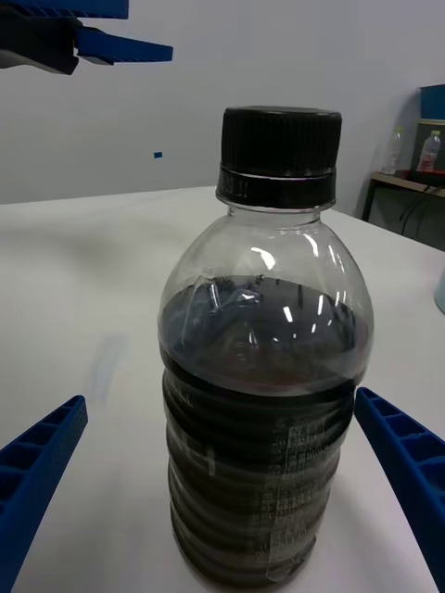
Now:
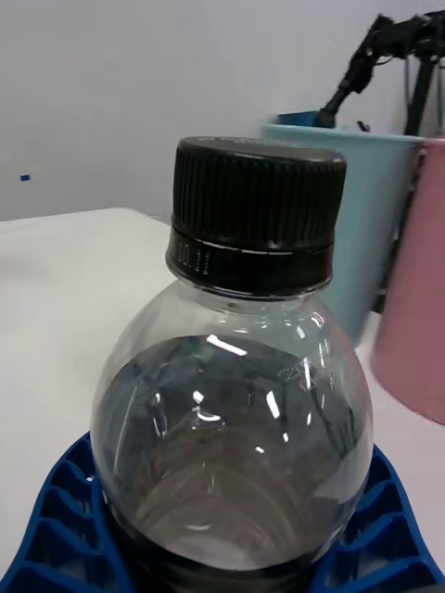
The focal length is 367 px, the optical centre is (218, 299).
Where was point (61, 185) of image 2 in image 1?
[189, 163]
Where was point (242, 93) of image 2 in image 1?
[382, 63]
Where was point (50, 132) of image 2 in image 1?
[185, 109]
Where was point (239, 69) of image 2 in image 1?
[383, 34]
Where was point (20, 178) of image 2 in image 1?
[154, 155]
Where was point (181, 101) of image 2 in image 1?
[315, 74]
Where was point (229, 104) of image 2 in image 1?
[366, 76]
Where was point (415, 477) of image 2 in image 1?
out of view
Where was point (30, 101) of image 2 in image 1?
[170, 78]
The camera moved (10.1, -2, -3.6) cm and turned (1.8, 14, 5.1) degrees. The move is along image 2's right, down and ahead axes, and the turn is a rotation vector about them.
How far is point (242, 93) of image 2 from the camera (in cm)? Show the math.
Same point in image 1: (382, 63)
Lens distortion: too large to triangulate
Estimated depth: about 166.6 cm
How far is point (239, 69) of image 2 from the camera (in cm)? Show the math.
Same point in image 1: (383, 34)
Lens distortion: too large to triangulate
Estimated depth: about 160.4 cm
